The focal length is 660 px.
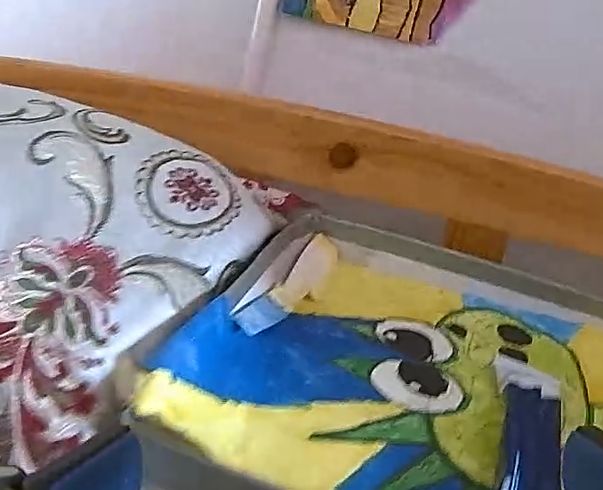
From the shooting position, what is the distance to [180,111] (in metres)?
0.485

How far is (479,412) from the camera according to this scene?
0.357 meters

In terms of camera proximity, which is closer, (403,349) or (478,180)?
(403,349)

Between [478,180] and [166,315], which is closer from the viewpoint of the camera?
[166,315]

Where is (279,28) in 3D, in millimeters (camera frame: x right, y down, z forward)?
(-20, -177, 521)

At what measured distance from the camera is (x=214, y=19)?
1.739ft

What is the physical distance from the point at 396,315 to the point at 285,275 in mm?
78

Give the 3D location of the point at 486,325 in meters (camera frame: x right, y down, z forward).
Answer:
(0.126, 0.055, 0.435)

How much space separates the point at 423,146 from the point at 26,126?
268 millimetres

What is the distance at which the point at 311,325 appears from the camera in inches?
16.22

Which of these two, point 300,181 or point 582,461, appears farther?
point 300,181

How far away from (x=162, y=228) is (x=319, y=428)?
143 mm

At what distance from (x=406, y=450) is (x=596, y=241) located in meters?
0.231

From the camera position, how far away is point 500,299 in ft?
1.484

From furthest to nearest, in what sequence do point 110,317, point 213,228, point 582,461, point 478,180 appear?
point 478,180 > point 213,228 > point 110,317 > point 582,461

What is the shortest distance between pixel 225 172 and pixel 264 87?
126 mm

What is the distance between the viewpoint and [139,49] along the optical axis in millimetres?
552

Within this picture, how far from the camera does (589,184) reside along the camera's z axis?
1.437ft

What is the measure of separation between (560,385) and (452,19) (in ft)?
0.962

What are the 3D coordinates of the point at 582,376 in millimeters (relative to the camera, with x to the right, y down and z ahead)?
(183, 86, 397)

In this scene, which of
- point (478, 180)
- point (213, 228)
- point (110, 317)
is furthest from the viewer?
point (478, 180)

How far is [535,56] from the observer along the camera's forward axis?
19.16 inches

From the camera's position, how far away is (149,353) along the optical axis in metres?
0.314
